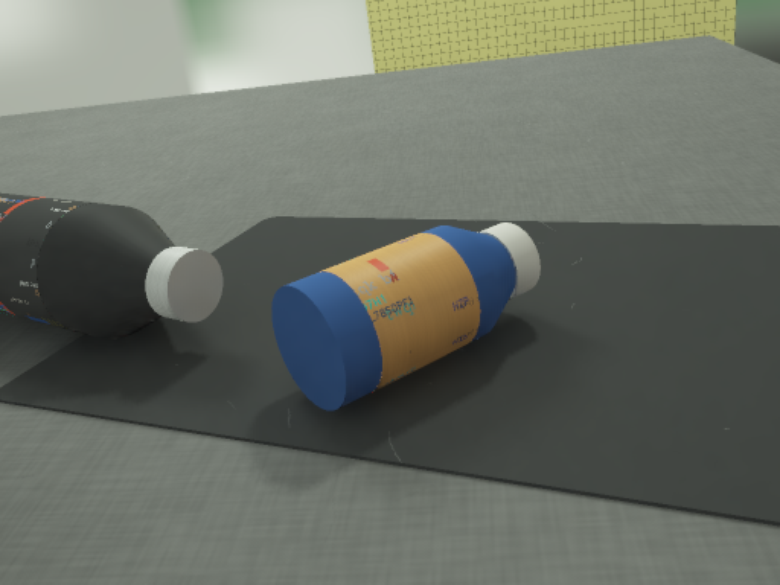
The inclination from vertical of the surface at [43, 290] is 5 degrees.
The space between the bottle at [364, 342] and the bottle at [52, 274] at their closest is 2.0 inches.
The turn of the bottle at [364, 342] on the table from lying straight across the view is 38 degrees.
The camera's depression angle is 23 degrees.
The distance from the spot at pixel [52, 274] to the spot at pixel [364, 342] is 5.9 inches.
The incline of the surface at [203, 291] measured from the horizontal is 90 degrees.
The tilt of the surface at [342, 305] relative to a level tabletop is 39 degrees.
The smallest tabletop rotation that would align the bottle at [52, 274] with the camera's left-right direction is 33 degrees.
